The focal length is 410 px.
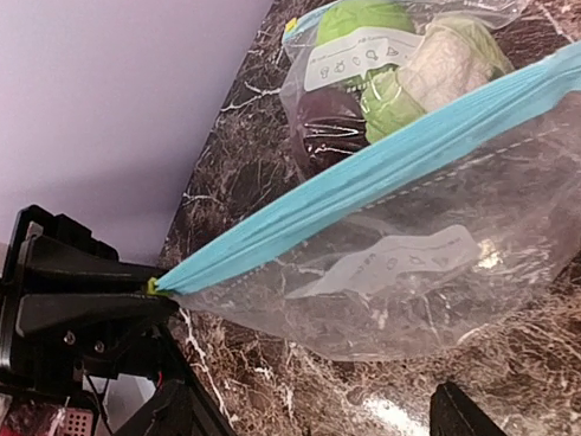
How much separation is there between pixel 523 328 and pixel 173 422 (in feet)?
0.709

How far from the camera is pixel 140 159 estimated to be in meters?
0.683

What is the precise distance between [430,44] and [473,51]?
0.029 metres

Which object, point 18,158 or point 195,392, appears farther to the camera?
point 18,158

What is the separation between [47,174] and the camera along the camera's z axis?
601 millimetres

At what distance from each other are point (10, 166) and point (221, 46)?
1.443ft

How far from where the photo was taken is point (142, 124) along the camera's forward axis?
2.203ft

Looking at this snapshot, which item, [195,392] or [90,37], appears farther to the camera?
[90,37]

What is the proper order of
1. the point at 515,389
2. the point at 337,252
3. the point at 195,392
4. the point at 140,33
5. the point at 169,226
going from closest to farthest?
the point at 337,252
the point at 515,389
the point at 195,392
the point at 140,33
the point at 169,226

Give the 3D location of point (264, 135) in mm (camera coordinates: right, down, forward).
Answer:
(-35, -110, 536)

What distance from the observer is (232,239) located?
14.5 centimetres

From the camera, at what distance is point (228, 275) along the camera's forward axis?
0.158 meters

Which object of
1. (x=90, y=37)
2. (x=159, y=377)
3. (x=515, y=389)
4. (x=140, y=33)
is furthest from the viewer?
(x=140, y=33)

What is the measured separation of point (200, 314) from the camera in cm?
52.2

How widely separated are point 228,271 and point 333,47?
0.621 feet

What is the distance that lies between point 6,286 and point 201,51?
622 mm

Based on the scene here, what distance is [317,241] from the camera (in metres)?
0.152

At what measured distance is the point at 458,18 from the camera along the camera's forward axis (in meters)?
0.231

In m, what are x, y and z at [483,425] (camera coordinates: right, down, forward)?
(0.039, 0.043, 0.069)

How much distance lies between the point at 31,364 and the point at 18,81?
1.876 feet

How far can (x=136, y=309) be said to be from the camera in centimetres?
16.7

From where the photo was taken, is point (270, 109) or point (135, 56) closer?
point (270, 109)

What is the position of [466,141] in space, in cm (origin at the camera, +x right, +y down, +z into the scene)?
(5.6, -2.4, 11.9)
